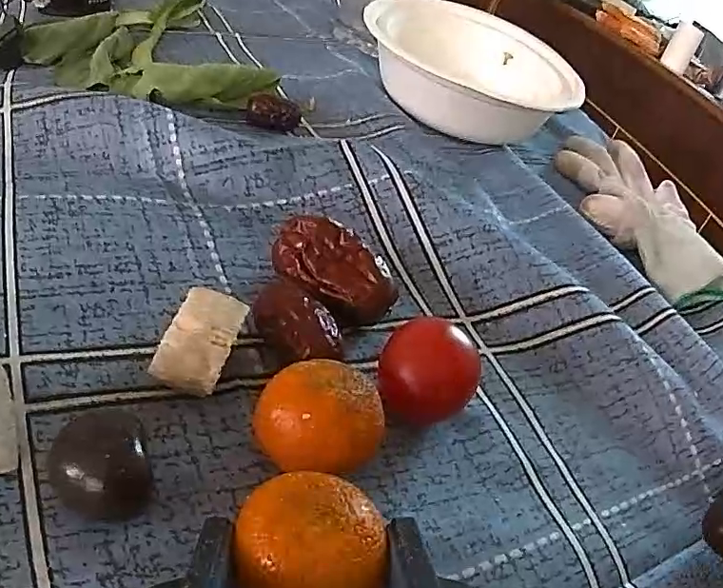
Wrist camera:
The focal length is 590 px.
> What's the distance to the point at (265, 422) from the camera position? Answer in a sentence.
It's 0.13 m away.
> Between the point at (656, 109) and the point at (585, 490), which is further from where the shot was taken? Answer in a sentence.
The point at (656, 109) is further away.
> Depth-wise, the point at (118, 168) or the point at (23, 355): which comes first? Answer in a sentence.
The point at (23, 355) is the nearer one.
> Tell me the distance between the camera and the point at (719, 391). Tell me briefly.
About 0.23 m from the camera.
> how far the point at (118, 168) from the point at (585, 490)
Tell me briefly.
Just about 0.21 m.
> i need the depth for the point at (552, 333)
Tell me briefly.
Looks like 0.22 m.
> Between the point at (552, 333) and the point at (23, 355), what's the distance? Answer in a sentence.
That's roughly 0.19 m.
